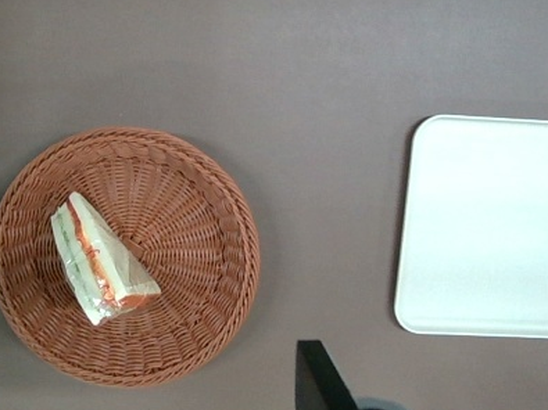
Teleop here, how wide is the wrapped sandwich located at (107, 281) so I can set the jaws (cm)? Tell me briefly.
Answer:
Around 6.7 cm across.
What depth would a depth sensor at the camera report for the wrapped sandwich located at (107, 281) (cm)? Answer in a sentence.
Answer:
The depth is 52.4 cm.
